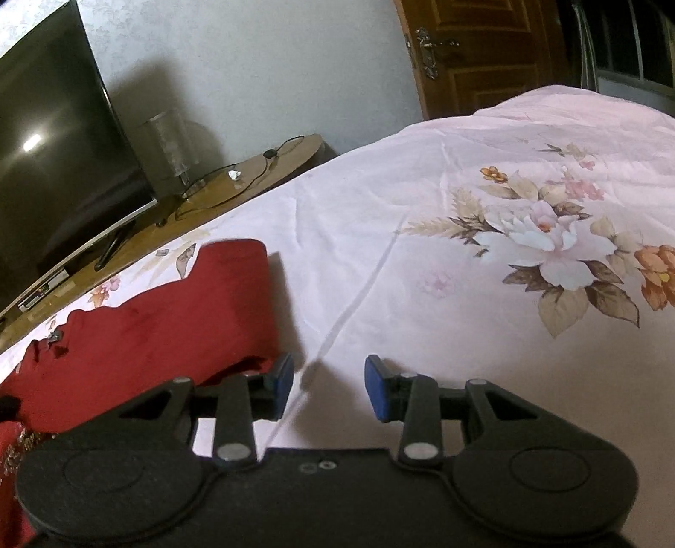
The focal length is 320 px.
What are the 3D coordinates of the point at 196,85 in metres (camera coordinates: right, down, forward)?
(-0.455, -0.622, 0.827)

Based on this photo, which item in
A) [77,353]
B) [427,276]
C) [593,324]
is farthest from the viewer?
[77,353]

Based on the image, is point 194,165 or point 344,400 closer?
point 344,400

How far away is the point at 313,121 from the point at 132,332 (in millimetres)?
993

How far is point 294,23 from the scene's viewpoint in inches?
32.20

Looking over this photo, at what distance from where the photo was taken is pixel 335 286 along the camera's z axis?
0.748 ft

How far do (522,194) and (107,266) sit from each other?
0.87 meters

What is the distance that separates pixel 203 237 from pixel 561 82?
168.7 centimetres

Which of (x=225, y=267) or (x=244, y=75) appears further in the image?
(x=244, y=75)

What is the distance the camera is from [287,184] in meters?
0.43

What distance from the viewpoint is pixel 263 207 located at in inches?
15.16

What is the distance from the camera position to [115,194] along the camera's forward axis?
26.95 inches

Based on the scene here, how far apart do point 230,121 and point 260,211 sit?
757 mm

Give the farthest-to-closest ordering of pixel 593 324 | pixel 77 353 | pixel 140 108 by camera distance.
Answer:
1. pixel 140 108
2. pixel 77 353
3. pixel 593 324

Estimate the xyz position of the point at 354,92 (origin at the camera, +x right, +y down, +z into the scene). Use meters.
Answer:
(0.063, -0.662, 1.019)

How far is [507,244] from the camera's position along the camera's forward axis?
211 millimetres

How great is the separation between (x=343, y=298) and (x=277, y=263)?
3.31 inches

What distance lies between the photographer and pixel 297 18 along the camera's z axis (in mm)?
811

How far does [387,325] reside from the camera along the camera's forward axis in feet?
0.62

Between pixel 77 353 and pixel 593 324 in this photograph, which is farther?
pixel 77 353

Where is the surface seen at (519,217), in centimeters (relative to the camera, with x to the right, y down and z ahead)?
(15.1, -4.9, 23.1)

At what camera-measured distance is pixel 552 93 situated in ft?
1.53

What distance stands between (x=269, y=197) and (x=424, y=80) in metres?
0.86
